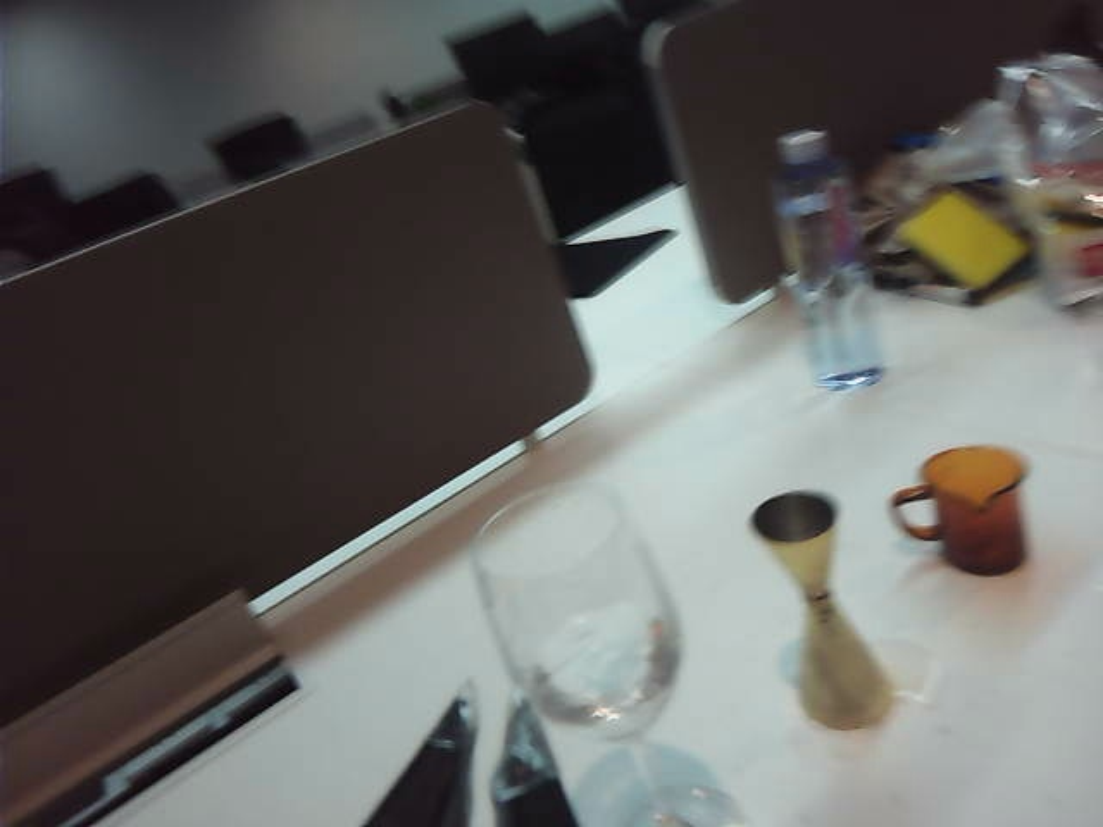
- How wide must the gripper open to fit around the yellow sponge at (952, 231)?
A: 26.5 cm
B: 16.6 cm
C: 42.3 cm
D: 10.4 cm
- D
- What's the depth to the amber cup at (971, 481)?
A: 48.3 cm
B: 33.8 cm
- A
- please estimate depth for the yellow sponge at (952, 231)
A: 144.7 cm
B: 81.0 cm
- B
